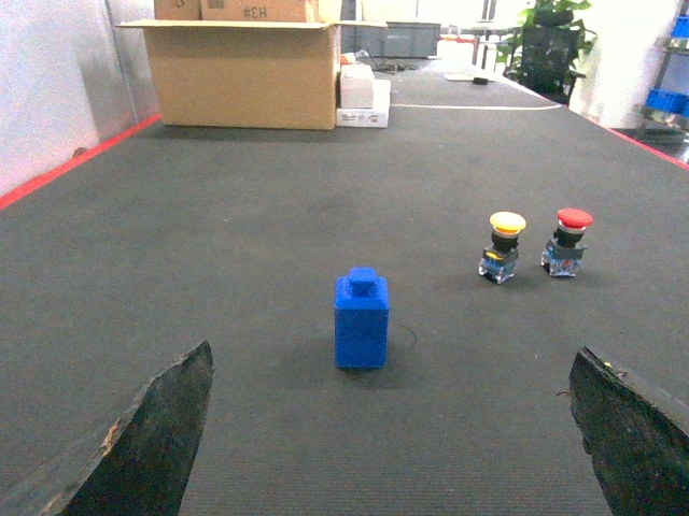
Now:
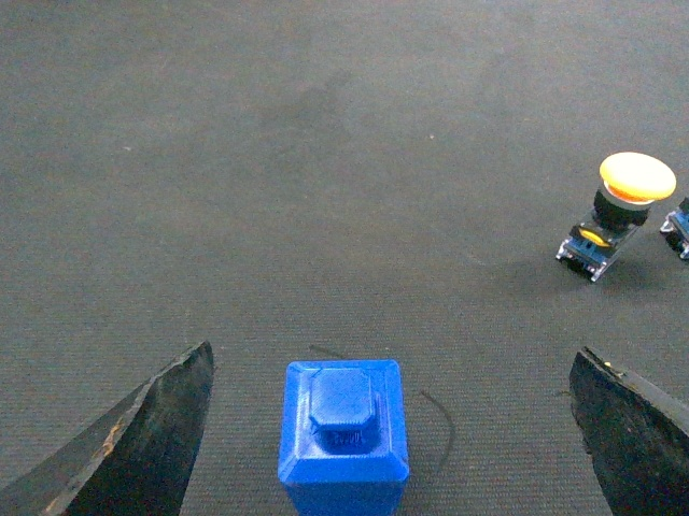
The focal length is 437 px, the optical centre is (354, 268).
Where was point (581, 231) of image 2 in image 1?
[487, 253]
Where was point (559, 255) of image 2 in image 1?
[481, 272]
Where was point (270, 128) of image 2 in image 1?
[311, 213]
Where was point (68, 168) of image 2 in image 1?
[190, 228]
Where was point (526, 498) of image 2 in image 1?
[451, 362]
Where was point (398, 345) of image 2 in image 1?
hidden
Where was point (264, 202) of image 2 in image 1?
[310, 247]
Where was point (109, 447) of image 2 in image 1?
on the gripper
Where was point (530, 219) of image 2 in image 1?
[466, 258]
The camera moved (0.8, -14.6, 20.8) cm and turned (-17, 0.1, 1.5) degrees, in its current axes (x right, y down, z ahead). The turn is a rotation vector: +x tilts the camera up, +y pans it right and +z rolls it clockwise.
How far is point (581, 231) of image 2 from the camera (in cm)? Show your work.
Match in image 1: (487, 253)
Lens distortion: small
Without the rotation = (487, 253) rotated by (17, -0.1, -1.5) degrees = (492, 114)
Shift in y = 114 − 231 = -117 px
Pixels from centre = 114 − 268 = -154 px
Depth = (focal length × move down − pixels from centre × move ahead) / shift = (437 × (-14.6) − (-154) × 20.8) / (-117) = (-6380.2 − (-3203.2)) / (-117) = -3177 / (-117) = 27.2 cm
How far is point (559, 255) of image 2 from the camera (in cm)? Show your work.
Match in image 1: (481, 272)
Lens distortion: small
Without the rotation = (481, 272) rotated by (17, -0.1, -1.5) degrees = (484, 135)
Shift in y = 135 − 255 = -120 px
Pixels from centre = 135 − 268 = -133 px
Depth = (focal length × move down − pixels from centre × move ahead) / shift = (437 × (-14.6) − (-133) × 20.8) / (-120) = (-6380.2 − (-2766.4)) / (-120) = -3613.8 / (-120) = 30.1 cm
